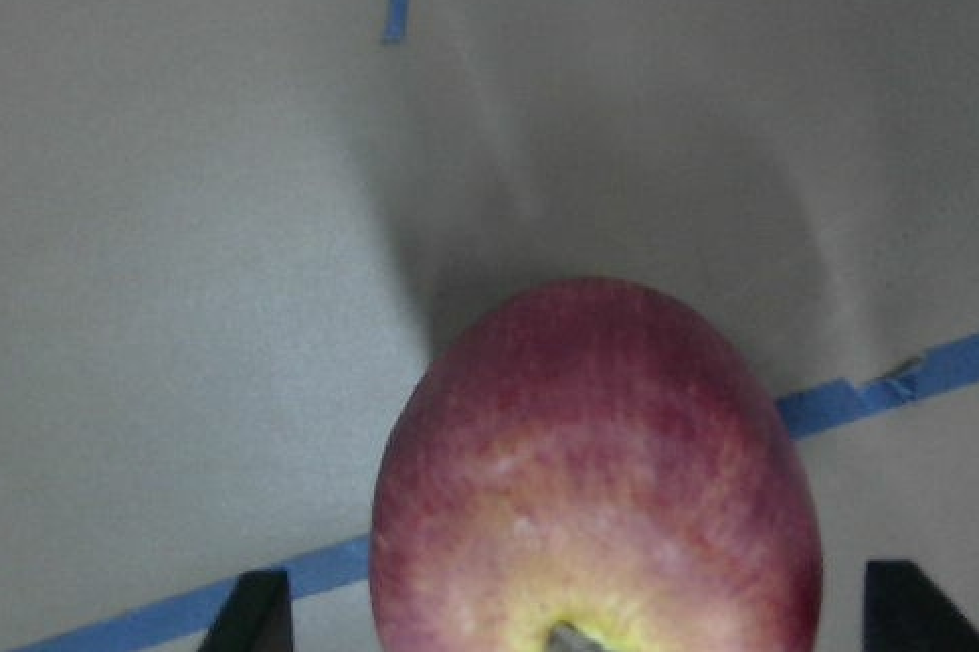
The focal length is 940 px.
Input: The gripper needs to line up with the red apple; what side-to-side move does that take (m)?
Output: Right 0.002 meters.
